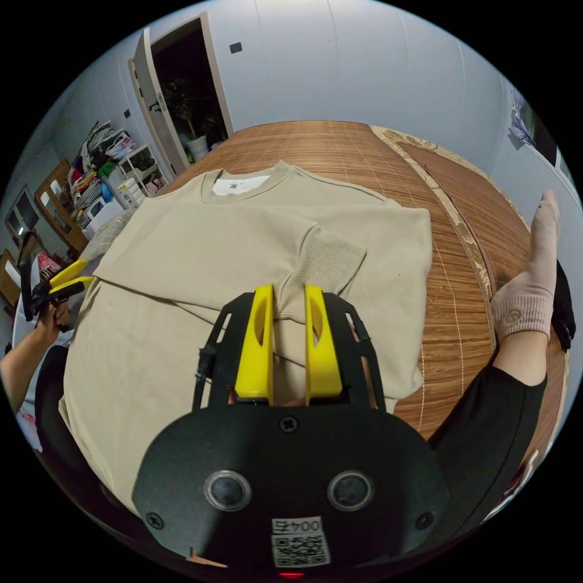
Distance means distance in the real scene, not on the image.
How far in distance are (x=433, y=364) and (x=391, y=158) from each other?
0.563 metres

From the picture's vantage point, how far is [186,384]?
0.145m

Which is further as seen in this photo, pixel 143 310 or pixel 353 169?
pixel 353 169

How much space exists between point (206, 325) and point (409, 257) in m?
0.244

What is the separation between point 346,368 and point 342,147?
643 millimetres

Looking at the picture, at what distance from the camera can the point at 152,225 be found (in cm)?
27.9

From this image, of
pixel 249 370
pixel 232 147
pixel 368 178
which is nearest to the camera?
pixel 249 370

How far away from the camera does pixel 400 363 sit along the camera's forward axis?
11.7 centimetres

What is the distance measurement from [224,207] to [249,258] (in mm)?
144

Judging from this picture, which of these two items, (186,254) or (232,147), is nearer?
(186,254)

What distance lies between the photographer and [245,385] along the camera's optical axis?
0.203 feet

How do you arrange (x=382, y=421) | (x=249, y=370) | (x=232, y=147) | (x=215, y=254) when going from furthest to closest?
(x=232, y=147), (x=215, y=254), (x=249, y=370), (x=382, y=421)

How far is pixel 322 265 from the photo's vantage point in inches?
6.59

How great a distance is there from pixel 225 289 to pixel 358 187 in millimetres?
278

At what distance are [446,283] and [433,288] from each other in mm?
28

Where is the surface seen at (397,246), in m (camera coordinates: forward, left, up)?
(0.178, -0.126, 0.060)

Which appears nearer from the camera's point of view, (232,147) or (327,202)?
(327,202)

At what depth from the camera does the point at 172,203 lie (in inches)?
12.27

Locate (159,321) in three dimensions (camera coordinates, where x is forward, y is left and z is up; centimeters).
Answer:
(18.3, 17.9, -3.5)

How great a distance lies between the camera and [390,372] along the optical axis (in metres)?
0.117

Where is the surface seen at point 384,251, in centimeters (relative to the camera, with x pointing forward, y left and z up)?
(17.9, -10.7, 5.2)

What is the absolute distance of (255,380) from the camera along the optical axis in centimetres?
6.4

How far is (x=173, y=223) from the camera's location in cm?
26.6
